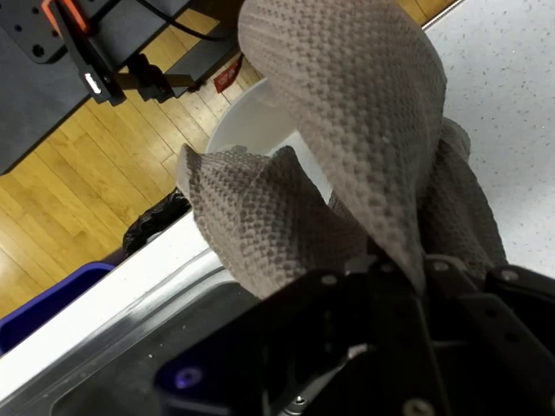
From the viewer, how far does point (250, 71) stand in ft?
4.088

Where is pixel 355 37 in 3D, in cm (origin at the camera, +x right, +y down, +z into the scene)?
(2.7, -6.0, 14.5)

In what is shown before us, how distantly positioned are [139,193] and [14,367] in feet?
3.035

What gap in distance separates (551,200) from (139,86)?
0.450 metres

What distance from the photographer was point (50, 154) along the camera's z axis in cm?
141.0

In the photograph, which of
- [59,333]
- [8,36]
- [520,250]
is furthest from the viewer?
[59,333]

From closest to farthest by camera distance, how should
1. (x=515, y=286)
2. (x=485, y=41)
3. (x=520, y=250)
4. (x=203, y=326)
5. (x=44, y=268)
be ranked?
1. (x=515, y=286)
2. (x=485, y=41)
3. (x=520, y=250)
4. (x=203, y=326)
5. (x=44, y=268)

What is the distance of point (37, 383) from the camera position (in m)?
0.533

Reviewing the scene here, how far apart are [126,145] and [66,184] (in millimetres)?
252

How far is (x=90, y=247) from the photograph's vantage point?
150.2 cm

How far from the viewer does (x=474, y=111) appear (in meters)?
0.372

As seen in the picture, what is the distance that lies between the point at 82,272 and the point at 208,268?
546 mm

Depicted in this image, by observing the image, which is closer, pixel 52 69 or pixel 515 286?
pixel 515 286

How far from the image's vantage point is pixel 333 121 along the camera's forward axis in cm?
13.6

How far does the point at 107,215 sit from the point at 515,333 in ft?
4.927

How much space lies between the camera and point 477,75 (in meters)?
0.363

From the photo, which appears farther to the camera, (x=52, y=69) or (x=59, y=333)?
(x=59, y=333)

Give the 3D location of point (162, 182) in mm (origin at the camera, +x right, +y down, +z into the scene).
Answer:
(-366, -81, 1392)

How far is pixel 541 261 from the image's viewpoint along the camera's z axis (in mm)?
409

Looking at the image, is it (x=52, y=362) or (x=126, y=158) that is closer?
(x=52, y=362)

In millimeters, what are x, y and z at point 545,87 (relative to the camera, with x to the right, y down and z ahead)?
(240, -108, 358)

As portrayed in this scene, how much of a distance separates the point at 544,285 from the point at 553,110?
32.9 centimetres

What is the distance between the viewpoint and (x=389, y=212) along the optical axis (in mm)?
128
